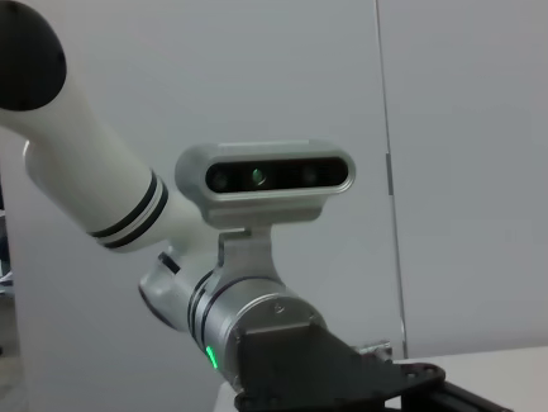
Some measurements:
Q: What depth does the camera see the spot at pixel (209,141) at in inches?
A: 31
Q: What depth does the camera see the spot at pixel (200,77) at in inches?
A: 31
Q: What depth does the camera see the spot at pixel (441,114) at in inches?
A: 31
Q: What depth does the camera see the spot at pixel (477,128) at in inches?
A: 31
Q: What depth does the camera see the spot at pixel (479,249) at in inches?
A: 31
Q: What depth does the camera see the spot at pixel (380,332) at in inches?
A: 32
